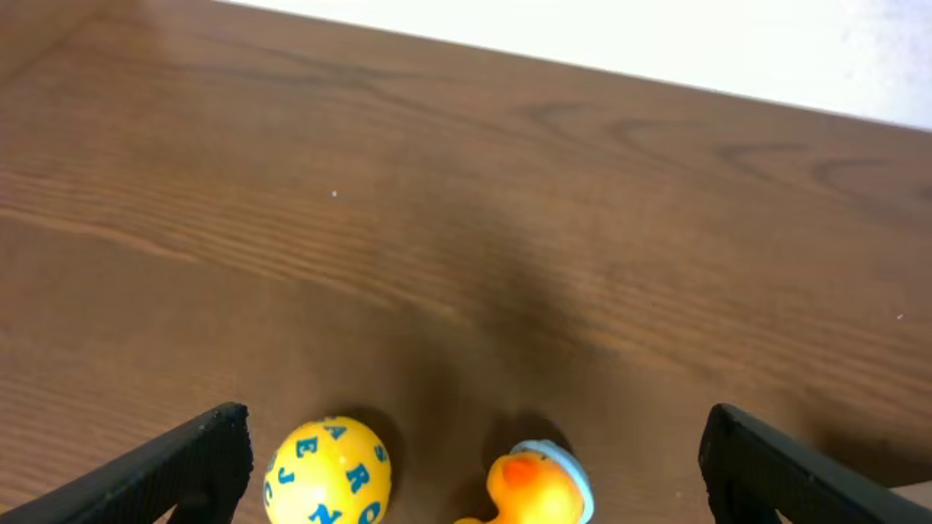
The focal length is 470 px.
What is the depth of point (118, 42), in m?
0.520
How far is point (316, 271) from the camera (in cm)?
37.0
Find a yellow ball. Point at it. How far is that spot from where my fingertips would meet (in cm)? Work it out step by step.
Where the fingertips would meet: pixel (464, 430), depth ≈ 9.5 cm
Yellow ball: pixel (328, 473), depth ≈ 23.1 cm
Forward = object depth − fingertip depth = 23.1 − 9.5 = 13.6 cm
Right of the fingertips ≈ -6.8 cm
Down from the fingertips ≈ 7.0 cm
Distance = √(forward² + right² + down²) = √(13.6² + (-6.8)² + 7.0²) = 16.7 cm
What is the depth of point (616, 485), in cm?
29.6
